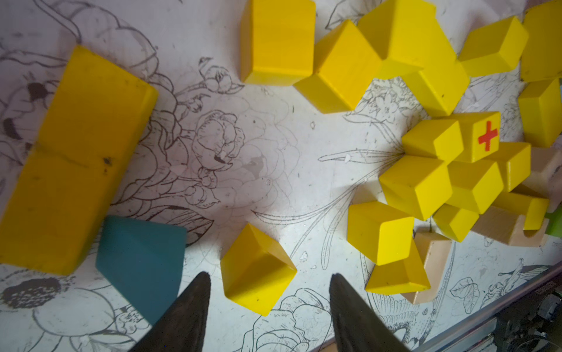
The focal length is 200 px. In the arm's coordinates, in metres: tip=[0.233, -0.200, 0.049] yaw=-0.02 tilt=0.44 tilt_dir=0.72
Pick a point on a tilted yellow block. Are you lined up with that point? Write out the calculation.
Tilted yellow block: at (258, 271)
Where the gripper would land: (265, 270)
Error right in the picture: about -0.004 m
Error up in the picture: about 0.000 m
Picture right, in the arm's axes = (cos(yaw), sin(yaw)) = (cos(-0.02), sin(-0.02)) = (1.000, -0.020)
Picture up, in the arm's axes = (-sin(yaw), cos(yaw)) = (0.020, 1.000)
Move = error right * picture right + error up * picture up = -0.004 * (1.000, -0.020) + 0.000 * (0.020, 1.000) = (-0.004, 0.000) m
Target = tip + move = (0.233, -0.200) + (-0.004, 0.000) = (0.229, -0.200) m
Length of the move = sqrt((-0.004)^2 + 0.000^2) = 0.004 m
Lined up (within 0.02 m)? 0.004 < 0.02, so yes
